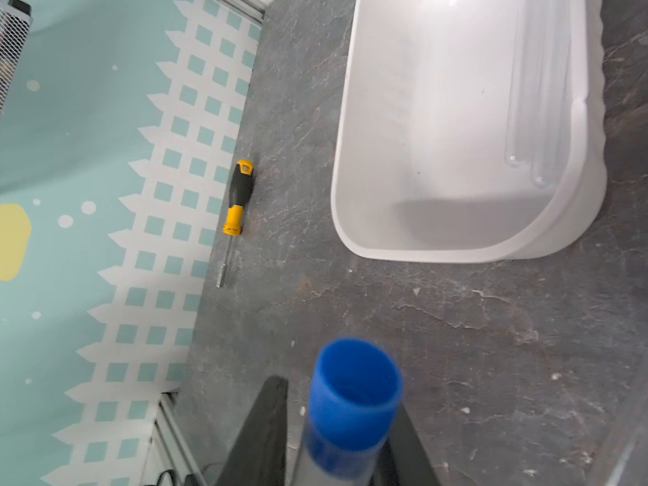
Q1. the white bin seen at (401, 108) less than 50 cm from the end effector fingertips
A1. yes

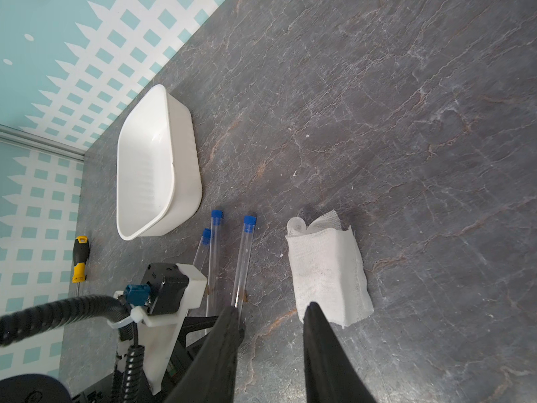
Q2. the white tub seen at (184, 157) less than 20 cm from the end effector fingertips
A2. no

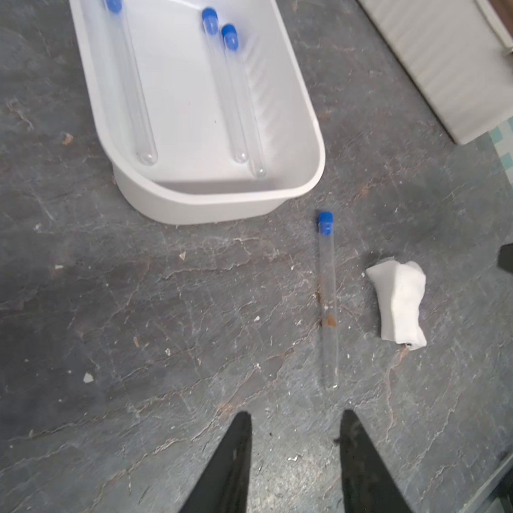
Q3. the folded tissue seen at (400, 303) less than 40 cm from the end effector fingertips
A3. yes

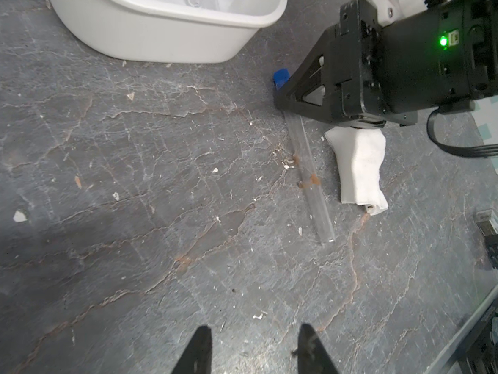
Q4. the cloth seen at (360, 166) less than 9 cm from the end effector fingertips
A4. no

